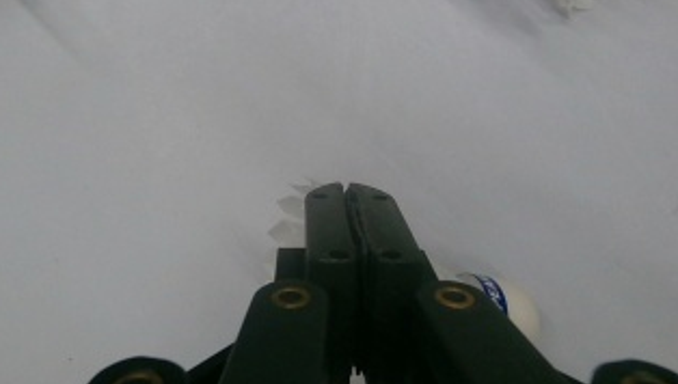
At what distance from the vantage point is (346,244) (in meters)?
0.09

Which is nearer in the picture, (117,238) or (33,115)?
(117,238)

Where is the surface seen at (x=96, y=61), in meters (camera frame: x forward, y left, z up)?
(0.203, 0.108, 0.058)

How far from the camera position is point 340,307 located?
8.1 cm

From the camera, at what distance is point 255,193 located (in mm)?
174

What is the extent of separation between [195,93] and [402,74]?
8.5 centimetres

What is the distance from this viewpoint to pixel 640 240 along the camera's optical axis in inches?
6.38

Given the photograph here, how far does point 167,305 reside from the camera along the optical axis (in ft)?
0.52

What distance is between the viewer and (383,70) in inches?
7.61

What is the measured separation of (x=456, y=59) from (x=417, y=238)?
78 millimetres

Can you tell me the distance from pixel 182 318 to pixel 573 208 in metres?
0.14

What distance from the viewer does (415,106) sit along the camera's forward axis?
0.19m

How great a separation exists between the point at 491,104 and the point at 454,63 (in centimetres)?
2.3

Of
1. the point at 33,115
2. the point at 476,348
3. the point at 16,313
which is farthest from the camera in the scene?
the point at 33,115

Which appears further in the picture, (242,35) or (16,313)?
(242,35)

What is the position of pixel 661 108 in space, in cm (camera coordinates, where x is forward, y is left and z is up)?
(18.1, -11.8, 3.0)

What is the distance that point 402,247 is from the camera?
8.5 centimetres
